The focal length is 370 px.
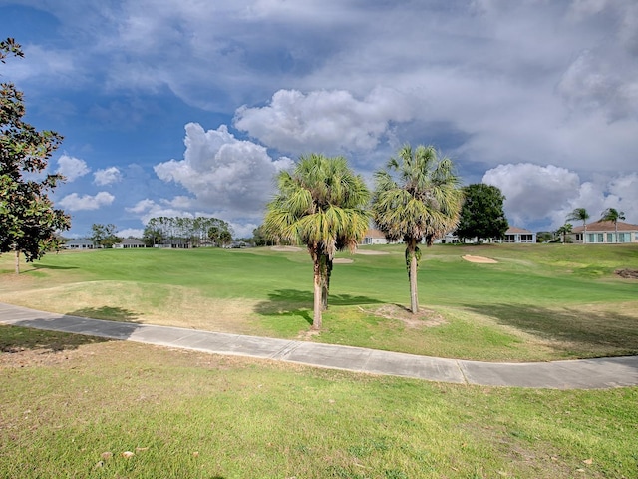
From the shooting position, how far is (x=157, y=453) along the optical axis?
14.4 feet

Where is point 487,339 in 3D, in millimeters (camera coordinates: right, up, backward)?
(5779, -3427, -12773)

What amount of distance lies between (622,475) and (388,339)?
8541 mm

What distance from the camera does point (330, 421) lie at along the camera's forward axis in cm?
552

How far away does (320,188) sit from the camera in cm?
1312

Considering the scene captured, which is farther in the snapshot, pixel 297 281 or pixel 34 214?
pixel 297 281

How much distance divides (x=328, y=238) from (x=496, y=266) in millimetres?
36149

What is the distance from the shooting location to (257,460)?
170 inches

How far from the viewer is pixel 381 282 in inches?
1257

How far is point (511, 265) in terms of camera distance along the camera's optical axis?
43000 millimetres

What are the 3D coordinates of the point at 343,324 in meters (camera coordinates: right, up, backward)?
(0.93, -3.23, -14.16)

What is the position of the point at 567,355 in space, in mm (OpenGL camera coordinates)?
(7108, -3319, -10672)

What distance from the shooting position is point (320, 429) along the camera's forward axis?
5.22m

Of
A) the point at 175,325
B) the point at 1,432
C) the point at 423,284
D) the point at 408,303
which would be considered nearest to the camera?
the point at 1,432

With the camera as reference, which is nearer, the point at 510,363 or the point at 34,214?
the point at 34,214

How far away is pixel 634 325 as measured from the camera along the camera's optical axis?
14.8 metres

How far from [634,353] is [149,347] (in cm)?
1360

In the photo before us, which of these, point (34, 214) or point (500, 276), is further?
point (500, 276)

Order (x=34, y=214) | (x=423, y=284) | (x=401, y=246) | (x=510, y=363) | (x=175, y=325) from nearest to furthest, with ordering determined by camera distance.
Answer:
(x=34, y=214), (x=510, y=363), (x=175, y=325), (x=423, y=284), (x=401, y=246)

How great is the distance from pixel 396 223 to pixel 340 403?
983 centimetres

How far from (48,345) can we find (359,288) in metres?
20.6

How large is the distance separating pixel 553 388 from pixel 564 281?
2979 centimetres

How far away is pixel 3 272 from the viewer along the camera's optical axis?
28.2 metres
